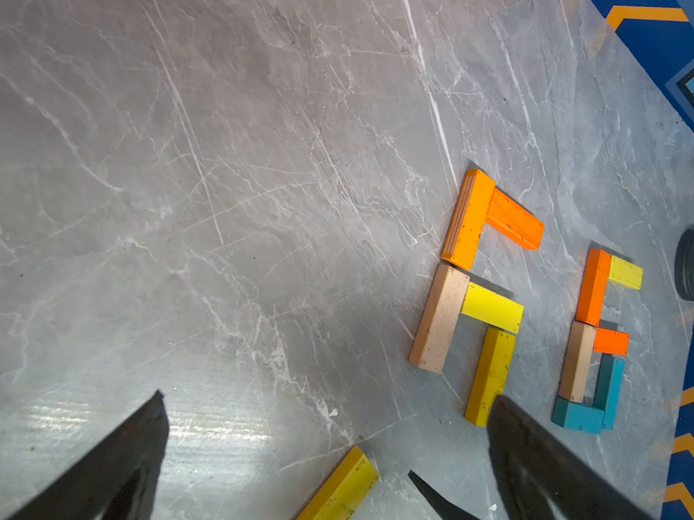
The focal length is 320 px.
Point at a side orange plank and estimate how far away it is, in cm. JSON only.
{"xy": [598, 257], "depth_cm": 40.7}
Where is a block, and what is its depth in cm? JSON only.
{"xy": [496, 358], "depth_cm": 32.6}
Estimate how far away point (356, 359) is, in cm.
26.7
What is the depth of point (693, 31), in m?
0.421
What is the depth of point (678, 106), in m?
0.540
